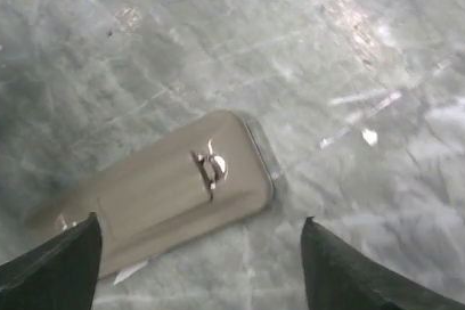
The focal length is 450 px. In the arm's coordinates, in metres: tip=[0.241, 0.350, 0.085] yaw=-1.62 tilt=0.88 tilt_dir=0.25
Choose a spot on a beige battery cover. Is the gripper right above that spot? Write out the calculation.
Beige battery cover: at (200, 180)
Going straight down, the gripper lands at: (244, 214)
Offset right in the image ≈ -0.019 m
Offset up in the image ≈ 0.015 m
Image right, in the arm's axes = (cos(yaw), sin(yaw)) = (cos(-1.62), sin(-1.62)) = (-0.049, -0.999)
Image up, in the arm's axes = (-sin(yaw), cos(yaw)) = (0.999, -0.049)
Move = offset right · image right + offset up · image up = -0.019 · (-0.049, -0.999) + 0.015 · (0.999, -0.049) = (0.016, 0.018) m
New position = tip + move = (0.241, 0.350) + (0.016, 0.018) = (0.257, 0.368) m
Length of the move = √(0.016² + 0.018²) = 0.024 m
Lined up (within 0.02 m)? 0.024 ≥ 0.02, so no
